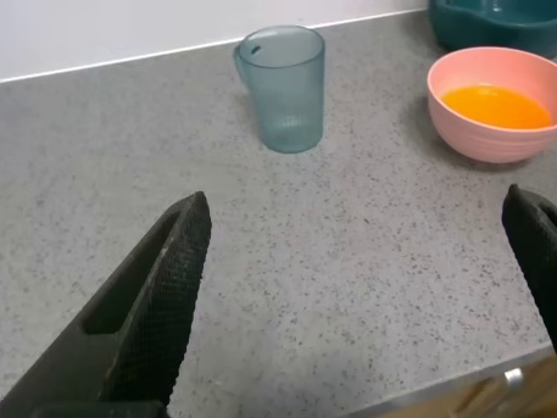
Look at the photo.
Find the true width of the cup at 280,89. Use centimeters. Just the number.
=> 7.4
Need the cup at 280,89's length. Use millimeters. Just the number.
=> 130
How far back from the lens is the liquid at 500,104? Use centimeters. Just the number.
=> 44.0
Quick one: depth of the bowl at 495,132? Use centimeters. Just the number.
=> 34.5
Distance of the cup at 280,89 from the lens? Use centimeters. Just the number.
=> 36.8
